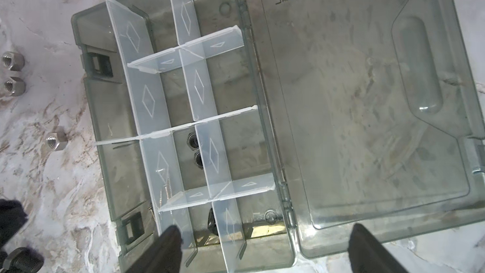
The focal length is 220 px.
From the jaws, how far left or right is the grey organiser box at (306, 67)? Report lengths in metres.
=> right by 0.049 metres
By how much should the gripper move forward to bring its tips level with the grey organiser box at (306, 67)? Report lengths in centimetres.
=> 18.6 centimetres
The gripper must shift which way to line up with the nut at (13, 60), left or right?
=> left
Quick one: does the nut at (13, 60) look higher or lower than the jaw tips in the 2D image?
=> higher
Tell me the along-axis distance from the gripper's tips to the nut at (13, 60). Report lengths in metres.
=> 0.257 metres
